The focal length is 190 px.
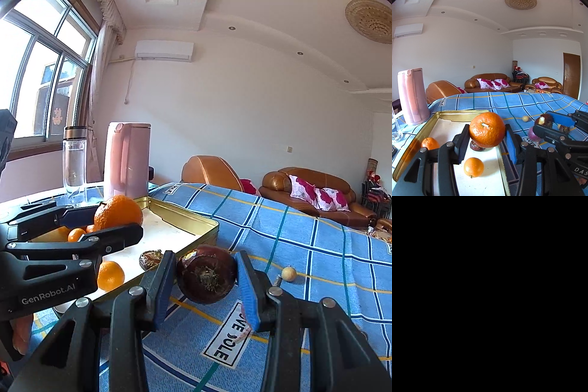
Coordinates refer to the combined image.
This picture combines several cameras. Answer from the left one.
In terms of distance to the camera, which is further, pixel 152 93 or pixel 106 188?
pixel 152 93

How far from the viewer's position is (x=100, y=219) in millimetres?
138

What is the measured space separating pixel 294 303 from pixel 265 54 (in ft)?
10.653

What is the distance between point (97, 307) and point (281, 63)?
3363 mm

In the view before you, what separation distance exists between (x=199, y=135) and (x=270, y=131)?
3.514 ft

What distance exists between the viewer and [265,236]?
0.356 metres

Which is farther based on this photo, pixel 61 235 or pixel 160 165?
pixel 160 165

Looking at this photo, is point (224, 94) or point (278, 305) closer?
point (278, 305)

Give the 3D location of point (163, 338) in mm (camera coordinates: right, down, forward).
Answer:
(-35, 141, 143)

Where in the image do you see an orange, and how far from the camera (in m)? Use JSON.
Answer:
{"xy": [118, 213], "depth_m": 0.140}

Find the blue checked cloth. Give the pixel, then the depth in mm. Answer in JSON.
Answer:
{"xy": [322, 259], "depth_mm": 281}

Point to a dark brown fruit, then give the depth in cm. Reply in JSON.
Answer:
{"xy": [206, 279], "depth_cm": 10.3}

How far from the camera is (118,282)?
18.3cm

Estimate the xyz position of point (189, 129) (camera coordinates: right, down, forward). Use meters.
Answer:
(-0.085, -0.911, 2.415)

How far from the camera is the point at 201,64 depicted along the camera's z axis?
213.5 centimetres

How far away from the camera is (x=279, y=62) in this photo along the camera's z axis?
2.165 metres

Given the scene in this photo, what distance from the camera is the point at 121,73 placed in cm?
204.8

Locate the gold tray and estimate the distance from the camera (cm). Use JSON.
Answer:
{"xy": [196, 222], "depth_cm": 35.0}

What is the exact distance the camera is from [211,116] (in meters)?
2.387

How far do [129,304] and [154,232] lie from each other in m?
0.288

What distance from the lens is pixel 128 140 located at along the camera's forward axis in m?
0.422
